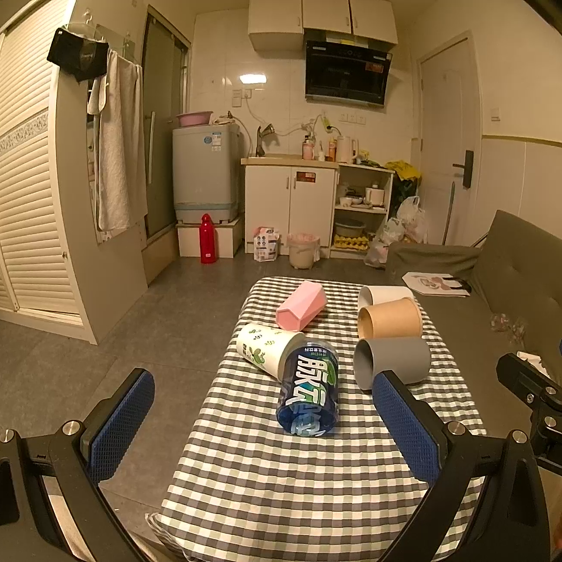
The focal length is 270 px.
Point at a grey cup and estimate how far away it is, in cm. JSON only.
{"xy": [394, 361], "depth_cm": 30.5}
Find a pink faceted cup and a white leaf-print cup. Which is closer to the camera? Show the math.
Pink faceted cup: at (301, 304), depth ~ 44.6 cm
White leaf-print cup: at (266, 349), depth ~ 33.7 cm
Compare the depths: 33.7 < 44.6
Answer: white leaf-print cup
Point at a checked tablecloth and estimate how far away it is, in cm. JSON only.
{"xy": [298, 483], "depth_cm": 22.1}
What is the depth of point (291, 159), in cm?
183.6
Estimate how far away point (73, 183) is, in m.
0.85
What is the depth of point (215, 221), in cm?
202.8
